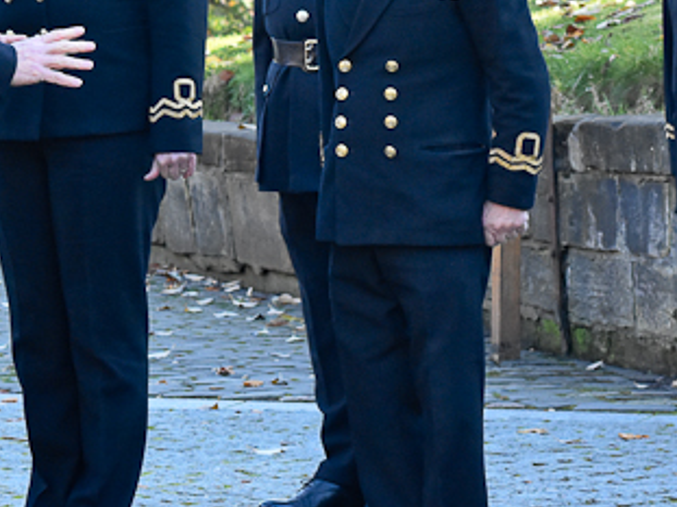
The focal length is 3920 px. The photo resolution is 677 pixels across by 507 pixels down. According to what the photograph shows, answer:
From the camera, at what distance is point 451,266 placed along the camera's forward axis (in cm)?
908

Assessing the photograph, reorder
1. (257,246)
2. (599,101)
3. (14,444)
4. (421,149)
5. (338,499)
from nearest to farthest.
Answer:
(421,149) → (338,499) → (14,444) → (599,101) → (257,246)

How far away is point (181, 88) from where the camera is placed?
9798mm

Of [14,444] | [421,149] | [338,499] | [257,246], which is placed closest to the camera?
[421,149]

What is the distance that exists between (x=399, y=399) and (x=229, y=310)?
35.6 ft

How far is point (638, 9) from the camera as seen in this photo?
20528 millimetres

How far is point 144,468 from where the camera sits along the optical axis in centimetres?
1239

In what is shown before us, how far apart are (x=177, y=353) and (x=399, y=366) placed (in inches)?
324

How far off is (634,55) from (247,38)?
9220mm

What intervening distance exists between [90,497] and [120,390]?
0.28 meters

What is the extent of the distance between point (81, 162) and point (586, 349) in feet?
23.2

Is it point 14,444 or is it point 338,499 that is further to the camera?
point 14,444

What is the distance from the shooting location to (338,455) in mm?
11184

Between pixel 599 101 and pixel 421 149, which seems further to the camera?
pixel 599 101

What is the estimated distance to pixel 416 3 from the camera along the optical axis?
906cm

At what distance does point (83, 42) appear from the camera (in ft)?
30.5

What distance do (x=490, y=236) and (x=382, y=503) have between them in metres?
0.73

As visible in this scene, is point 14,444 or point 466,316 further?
point 14,444

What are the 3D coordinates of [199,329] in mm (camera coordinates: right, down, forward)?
(-671, 367, 18884)

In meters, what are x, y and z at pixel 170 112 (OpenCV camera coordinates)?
(-0.42, -0.35, 9.79)

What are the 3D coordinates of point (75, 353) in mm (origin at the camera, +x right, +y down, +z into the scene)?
(-671, 255, 9988)

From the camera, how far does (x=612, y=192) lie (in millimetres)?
15977

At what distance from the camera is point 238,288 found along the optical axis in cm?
2149
